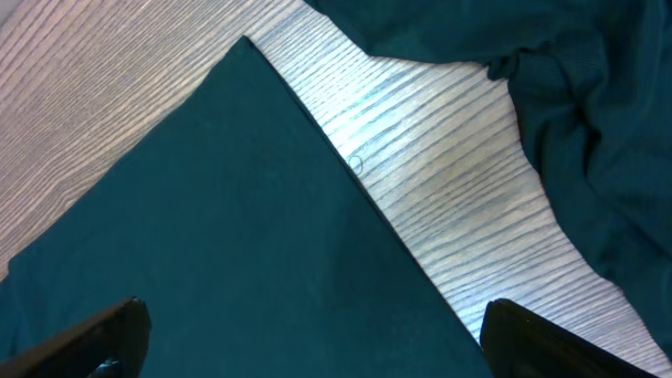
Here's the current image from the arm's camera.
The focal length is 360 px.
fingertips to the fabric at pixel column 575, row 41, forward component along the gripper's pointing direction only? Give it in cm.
16.5

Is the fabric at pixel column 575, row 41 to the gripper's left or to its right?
right

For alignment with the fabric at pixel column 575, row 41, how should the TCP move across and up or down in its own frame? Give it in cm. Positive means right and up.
(15.9, 6.1)

